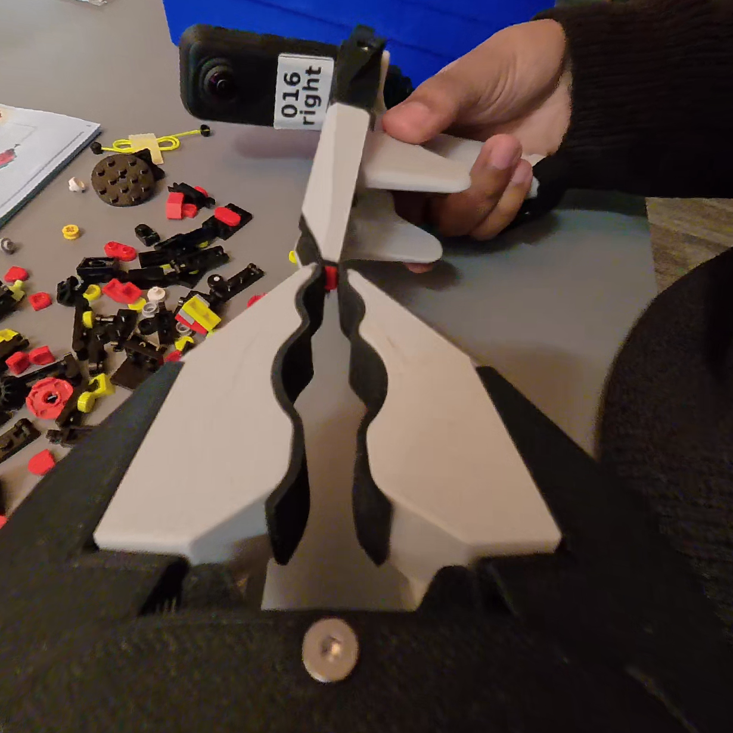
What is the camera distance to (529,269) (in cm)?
28.1

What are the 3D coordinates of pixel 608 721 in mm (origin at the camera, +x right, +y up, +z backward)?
(23, -33, -50)

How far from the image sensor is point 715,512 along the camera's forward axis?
7.04 inches

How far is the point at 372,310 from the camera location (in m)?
0.11

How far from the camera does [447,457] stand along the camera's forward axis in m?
0.08

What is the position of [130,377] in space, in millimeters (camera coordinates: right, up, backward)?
(-98, -3, -193)

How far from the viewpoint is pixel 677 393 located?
0.22 meters

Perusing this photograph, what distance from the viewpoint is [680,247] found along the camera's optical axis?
1.57 m

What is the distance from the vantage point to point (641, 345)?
0.811ft

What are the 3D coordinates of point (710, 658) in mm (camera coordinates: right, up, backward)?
(38, -32, -59)

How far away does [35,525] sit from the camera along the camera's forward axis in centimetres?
6.6

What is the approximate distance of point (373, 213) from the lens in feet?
0.68
